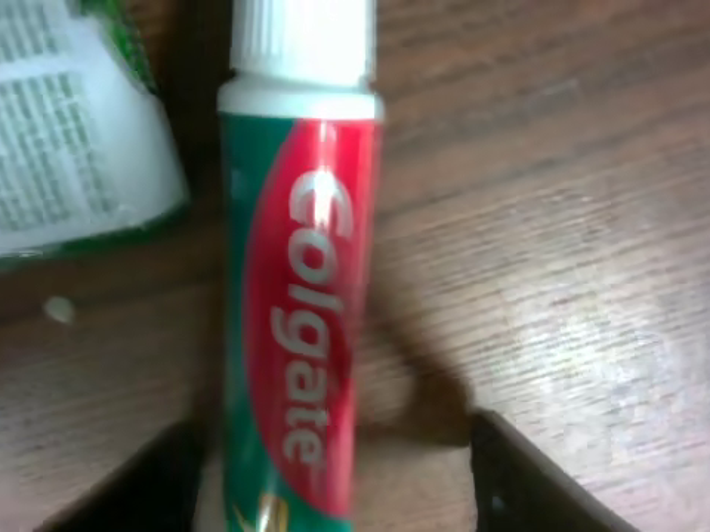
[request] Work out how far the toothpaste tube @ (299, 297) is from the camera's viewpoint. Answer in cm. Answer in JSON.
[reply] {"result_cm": 6.8}
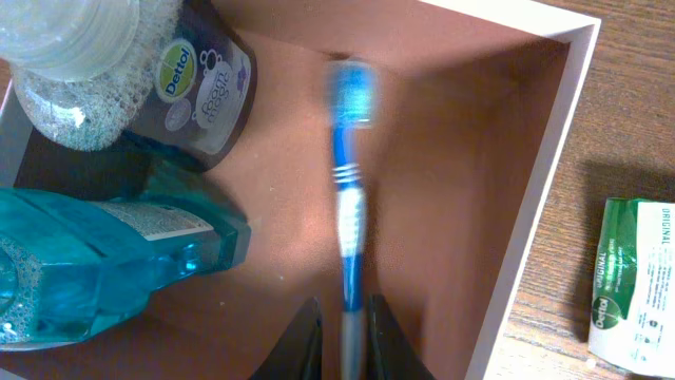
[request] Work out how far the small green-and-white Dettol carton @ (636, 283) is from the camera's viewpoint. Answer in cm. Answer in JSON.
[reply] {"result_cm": 17.1}
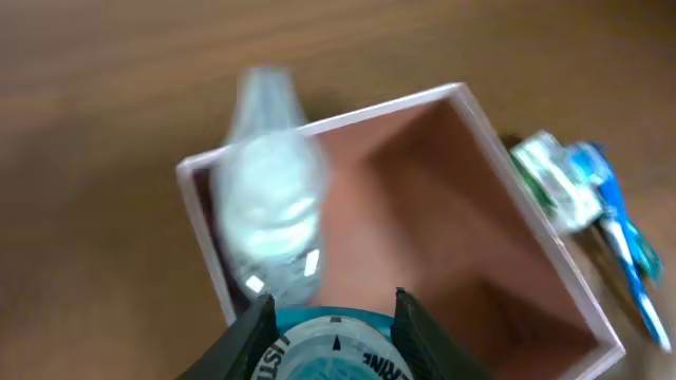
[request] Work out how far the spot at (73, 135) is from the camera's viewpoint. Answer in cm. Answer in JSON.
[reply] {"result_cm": 27.3}
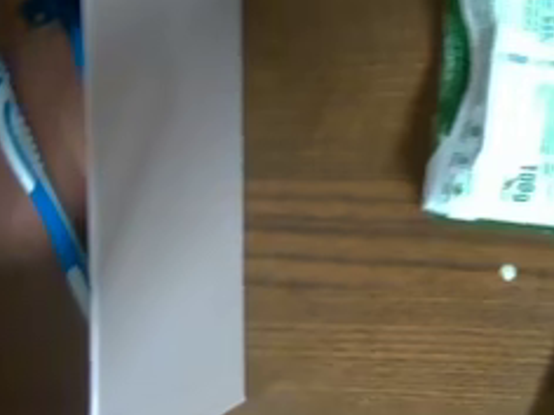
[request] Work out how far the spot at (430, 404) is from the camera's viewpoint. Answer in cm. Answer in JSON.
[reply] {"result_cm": 24.4}
